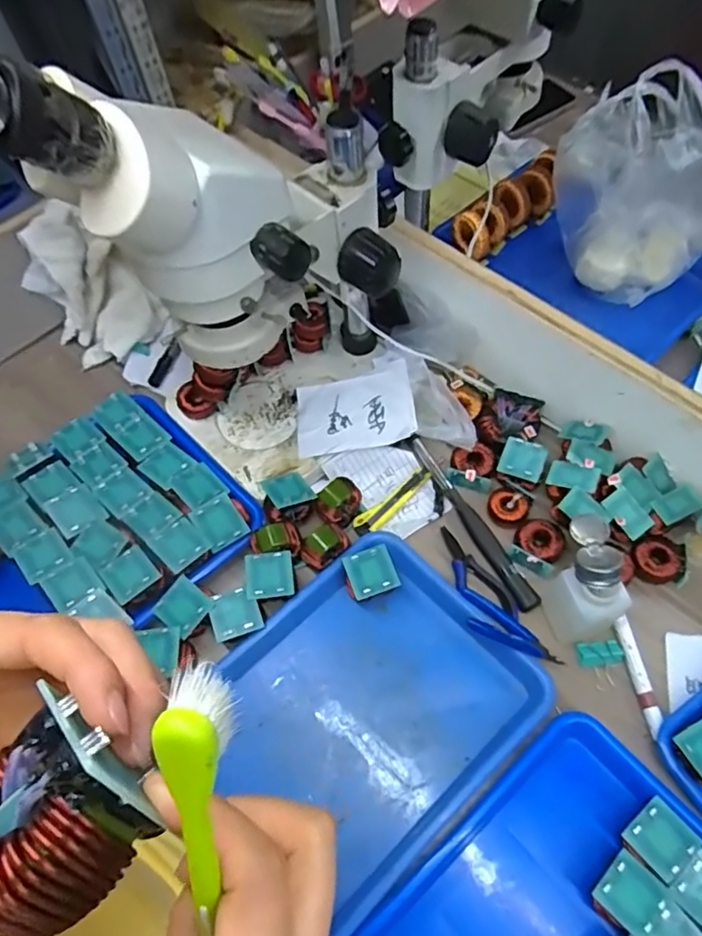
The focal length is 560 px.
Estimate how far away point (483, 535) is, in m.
0.60
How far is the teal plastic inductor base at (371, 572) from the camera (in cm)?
54.5
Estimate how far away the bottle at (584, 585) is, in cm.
52.6
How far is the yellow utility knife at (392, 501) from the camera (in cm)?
61.9
